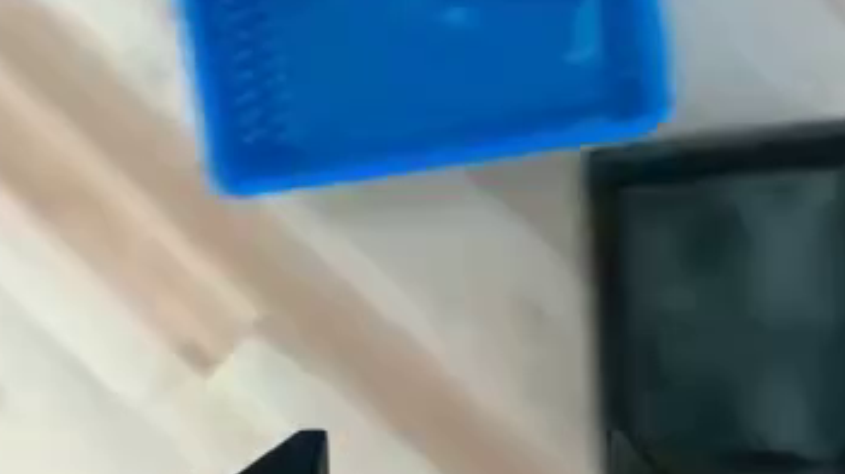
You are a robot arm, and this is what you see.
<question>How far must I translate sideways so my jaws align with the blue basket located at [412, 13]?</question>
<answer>left: 0.5 centimeters</answer>
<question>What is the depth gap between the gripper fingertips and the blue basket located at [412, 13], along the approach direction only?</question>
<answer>24.1 centimeters</answer>
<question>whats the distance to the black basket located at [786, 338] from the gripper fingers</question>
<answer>22.5 centimeters</answer>
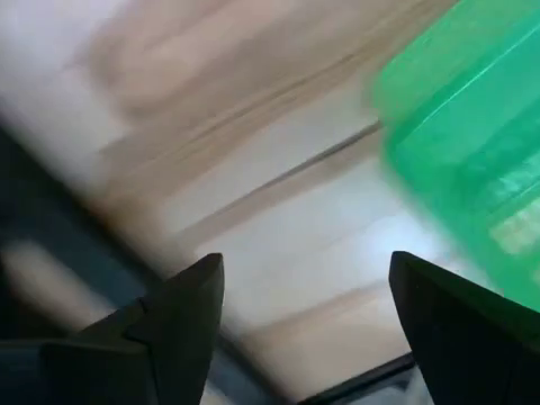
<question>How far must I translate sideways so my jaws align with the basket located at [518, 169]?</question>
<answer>right: 9.9 centimeters</answer>
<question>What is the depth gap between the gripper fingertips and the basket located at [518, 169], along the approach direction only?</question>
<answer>6.2 centimeters</answer>
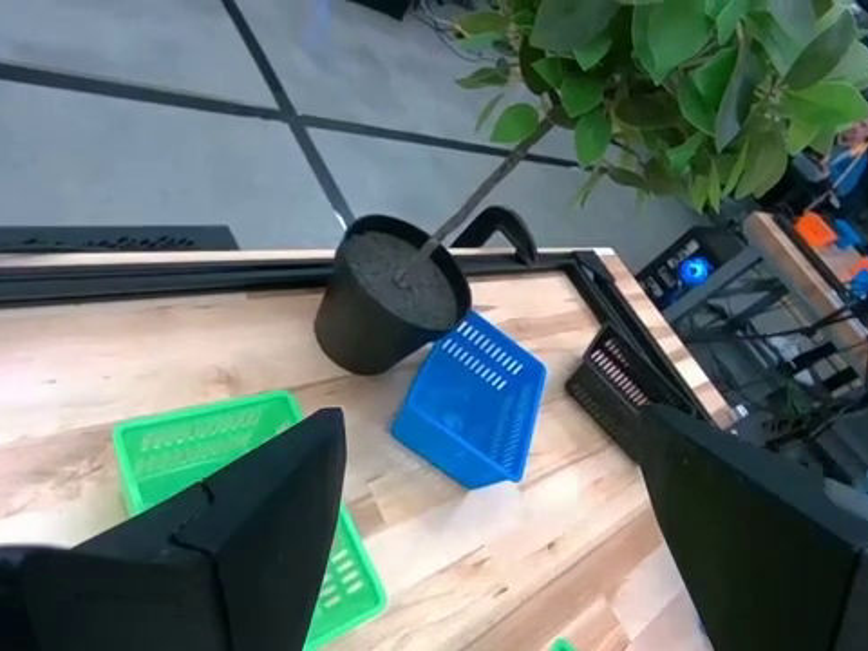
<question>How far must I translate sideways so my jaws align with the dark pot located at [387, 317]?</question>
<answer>left: 4.9 centimeters</answer>
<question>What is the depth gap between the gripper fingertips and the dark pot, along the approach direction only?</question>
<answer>32.3 centimeters</answer>
